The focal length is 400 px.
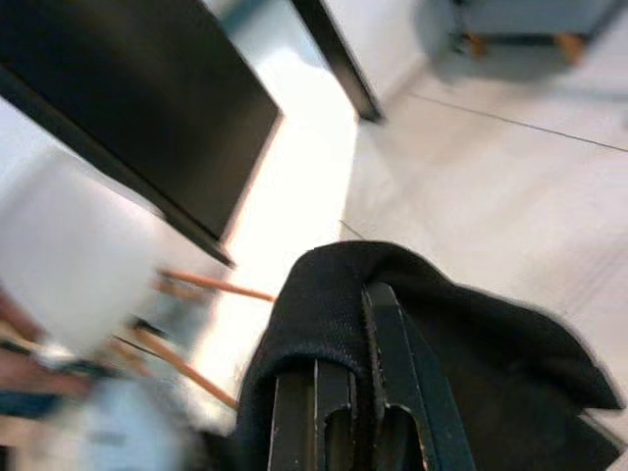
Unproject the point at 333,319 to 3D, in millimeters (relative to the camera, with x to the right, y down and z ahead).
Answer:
(4, 18, 83)

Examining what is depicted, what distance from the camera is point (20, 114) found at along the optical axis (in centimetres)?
95.7

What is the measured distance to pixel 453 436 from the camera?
6.0 cm

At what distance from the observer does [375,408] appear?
0.069 meters

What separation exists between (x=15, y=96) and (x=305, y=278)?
117.5 centimetres

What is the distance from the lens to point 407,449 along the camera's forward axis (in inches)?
2.50

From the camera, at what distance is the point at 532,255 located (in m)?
0.867

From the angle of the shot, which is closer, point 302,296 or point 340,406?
point 340,406

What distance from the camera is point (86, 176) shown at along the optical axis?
0.830 meters

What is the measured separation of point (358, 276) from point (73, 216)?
2.763 ft

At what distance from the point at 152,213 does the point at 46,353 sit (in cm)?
36.6

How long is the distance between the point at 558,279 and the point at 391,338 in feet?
2.939

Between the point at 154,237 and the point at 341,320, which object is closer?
the point at 341,320

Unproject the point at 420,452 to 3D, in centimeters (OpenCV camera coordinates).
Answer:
(1.6, 3.4, 6.0)

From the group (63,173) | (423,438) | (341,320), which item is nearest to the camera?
(423,438)

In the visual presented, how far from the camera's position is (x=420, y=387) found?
68 millimetres

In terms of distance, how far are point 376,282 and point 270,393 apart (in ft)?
0.141

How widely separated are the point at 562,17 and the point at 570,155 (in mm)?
331

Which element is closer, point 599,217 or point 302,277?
point 302,277

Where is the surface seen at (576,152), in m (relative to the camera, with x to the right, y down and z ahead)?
(0.623, -0.185, 0.926)

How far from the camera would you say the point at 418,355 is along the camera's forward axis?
0.240 feet

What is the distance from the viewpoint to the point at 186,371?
39.34 inches

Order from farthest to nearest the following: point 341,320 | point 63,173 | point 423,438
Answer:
point 63,173 → point 341,320 → point 423,438
